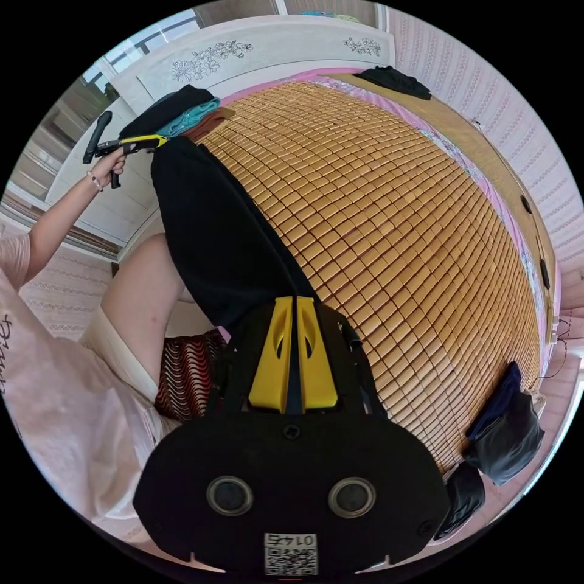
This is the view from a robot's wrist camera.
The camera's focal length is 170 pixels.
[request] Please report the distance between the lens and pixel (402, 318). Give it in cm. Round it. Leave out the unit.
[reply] 25
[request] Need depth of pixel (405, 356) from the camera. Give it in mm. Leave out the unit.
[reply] 234
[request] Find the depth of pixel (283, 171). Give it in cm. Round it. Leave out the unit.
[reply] 31
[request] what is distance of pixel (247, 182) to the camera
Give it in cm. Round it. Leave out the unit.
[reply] 32
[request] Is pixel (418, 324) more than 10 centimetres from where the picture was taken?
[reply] yep
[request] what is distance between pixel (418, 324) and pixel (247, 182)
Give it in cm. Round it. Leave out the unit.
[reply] 44
